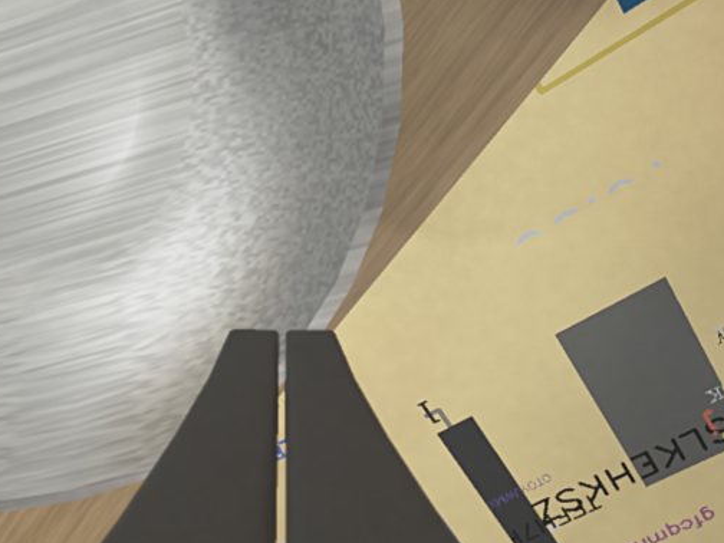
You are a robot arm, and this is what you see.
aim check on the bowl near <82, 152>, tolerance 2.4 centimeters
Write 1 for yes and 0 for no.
0
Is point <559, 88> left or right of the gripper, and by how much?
Right by 6.4 centimeters.
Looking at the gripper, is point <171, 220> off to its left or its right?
Left.
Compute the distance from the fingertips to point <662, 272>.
11.6 centimeters.
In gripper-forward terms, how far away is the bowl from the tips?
6.3 centimeters.
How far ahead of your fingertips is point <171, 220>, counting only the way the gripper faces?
5.9 centimeters.
